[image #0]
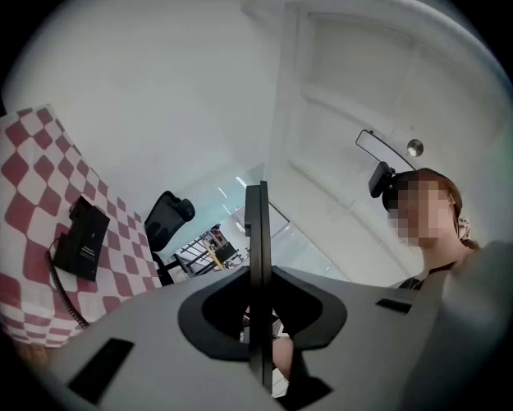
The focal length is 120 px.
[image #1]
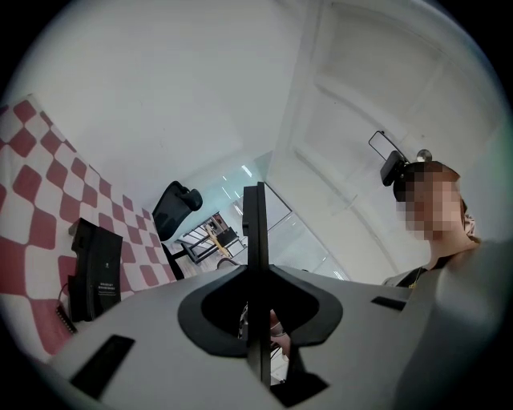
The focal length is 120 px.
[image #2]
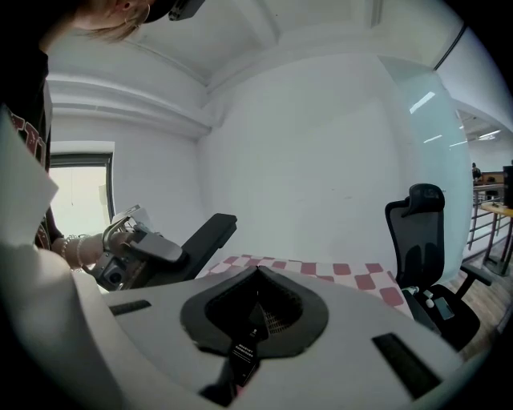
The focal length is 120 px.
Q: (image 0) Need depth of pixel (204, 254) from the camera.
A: Depth: 288.3 cm.
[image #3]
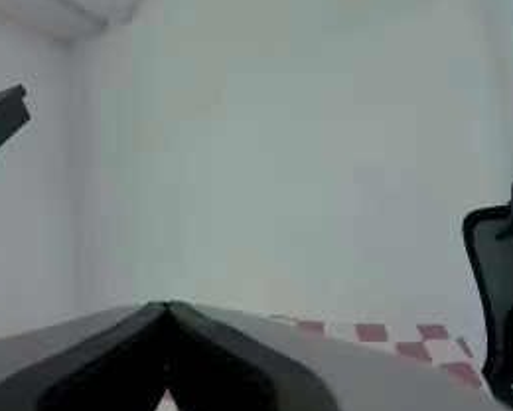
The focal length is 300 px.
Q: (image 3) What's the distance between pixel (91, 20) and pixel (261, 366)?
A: That's roughly 186.0 cm.
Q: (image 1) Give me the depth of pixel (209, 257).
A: The camera is 291.9 cm from pixel (209, 257).
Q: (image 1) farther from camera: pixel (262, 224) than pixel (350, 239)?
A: no
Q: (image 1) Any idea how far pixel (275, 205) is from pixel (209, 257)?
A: It's about 218.2 cm.
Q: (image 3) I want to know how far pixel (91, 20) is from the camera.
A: Somewhere near 129.6 cm.
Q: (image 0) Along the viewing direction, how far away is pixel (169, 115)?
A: It's 75.9 cm away.
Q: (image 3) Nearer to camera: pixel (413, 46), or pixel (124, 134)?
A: Pixel (413, 46) is nearer the lens.
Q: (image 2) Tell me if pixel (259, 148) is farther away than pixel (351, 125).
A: yes
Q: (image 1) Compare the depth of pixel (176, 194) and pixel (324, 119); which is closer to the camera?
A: Pixel (176, 194) is closer to the camera.
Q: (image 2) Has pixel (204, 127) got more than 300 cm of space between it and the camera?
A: no
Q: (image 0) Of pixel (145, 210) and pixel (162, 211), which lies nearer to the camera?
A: It's pixel (162, 211).
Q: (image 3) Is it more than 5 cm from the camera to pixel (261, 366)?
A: yes
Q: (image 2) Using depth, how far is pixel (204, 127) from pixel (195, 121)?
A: 14.5 cm or so.
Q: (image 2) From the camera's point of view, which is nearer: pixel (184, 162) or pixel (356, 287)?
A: Pixel (356, 287), by the look of it.
